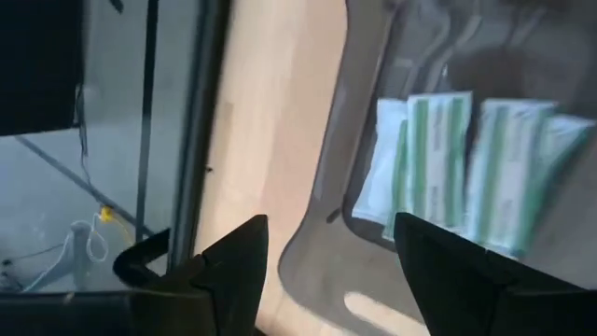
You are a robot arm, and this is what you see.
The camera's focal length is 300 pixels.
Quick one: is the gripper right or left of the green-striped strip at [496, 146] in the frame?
left
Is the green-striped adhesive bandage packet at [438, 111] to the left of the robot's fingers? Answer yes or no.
no
